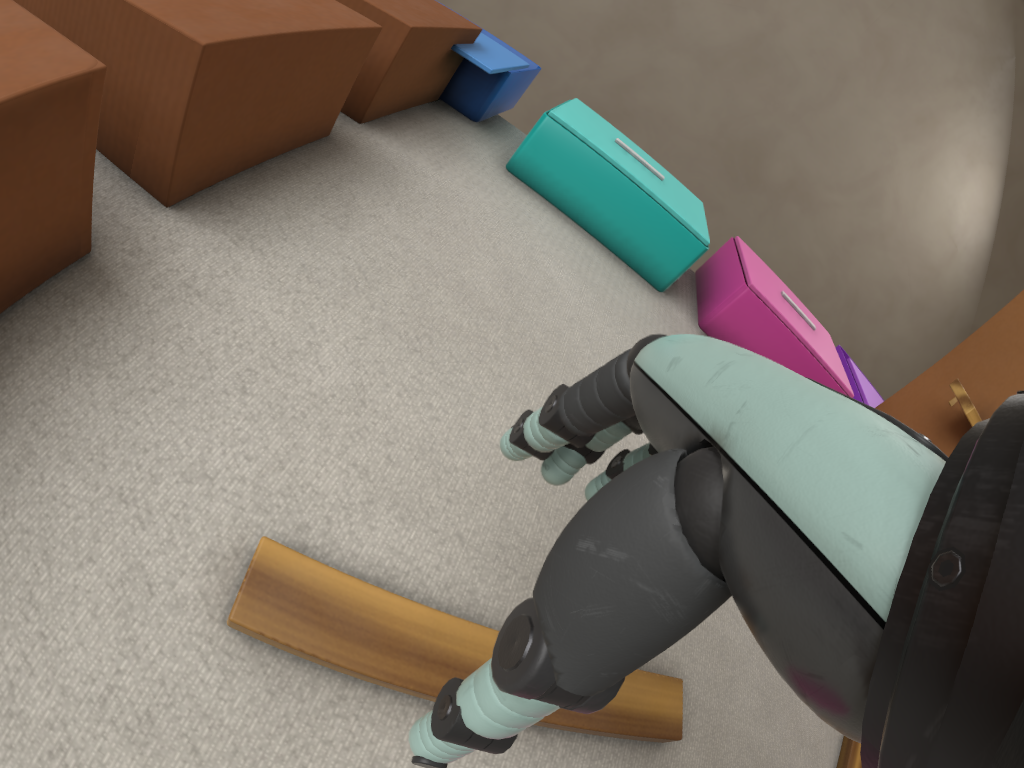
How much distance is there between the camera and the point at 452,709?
4.04 inches

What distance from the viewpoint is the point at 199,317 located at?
0.889 ft

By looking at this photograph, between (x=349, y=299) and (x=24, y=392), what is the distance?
229 mm

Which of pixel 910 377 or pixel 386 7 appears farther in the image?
pixel 910 377

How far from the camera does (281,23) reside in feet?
0.916

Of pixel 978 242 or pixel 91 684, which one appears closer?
pixel 91 684

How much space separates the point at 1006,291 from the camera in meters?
1.907

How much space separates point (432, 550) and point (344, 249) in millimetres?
241

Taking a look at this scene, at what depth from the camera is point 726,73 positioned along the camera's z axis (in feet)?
6.203

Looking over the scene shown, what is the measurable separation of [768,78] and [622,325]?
2.115 metres

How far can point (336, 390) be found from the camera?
0.303m

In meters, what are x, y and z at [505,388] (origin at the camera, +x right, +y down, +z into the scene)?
(-0.005, 0.003, 0.392)

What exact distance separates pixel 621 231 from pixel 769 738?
603 mm

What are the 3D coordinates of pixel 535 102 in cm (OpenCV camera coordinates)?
(11.5, -137.4, 223.8)

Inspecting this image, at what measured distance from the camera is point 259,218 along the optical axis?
1.131ft

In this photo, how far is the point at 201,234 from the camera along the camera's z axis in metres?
0.304

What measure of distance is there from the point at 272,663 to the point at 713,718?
0.312 metres

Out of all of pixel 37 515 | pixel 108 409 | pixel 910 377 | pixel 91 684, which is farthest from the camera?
pixel 910 377

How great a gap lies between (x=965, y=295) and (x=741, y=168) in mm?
1534

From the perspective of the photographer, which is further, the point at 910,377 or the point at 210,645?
the point at 910,377

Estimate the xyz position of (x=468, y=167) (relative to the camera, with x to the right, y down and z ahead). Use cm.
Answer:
(-5.3, -26.5, 58.6)

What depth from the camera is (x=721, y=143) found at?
210.0 cm

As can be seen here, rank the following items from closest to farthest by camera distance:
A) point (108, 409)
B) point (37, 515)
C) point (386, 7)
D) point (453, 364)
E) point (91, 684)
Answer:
point (91, 684) → point (37, 515) → point (108, 409) → point (453, 364) → point (386, 7)
